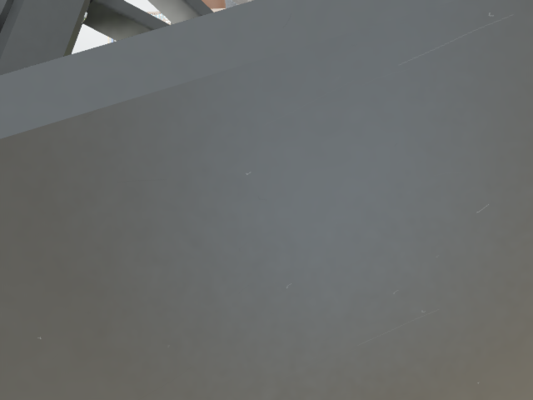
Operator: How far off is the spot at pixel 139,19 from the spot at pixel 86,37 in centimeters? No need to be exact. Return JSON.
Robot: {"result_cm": 48}
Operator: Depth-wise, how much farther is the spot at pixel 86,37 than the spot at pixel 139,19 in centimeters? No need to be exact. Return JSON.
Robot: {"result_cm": 47}
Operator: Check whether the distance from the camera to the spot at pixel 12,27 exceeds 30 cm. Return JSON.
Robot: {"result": true}
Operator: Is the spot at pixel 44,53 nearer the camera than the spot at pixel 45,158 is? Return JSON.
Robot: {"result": false}
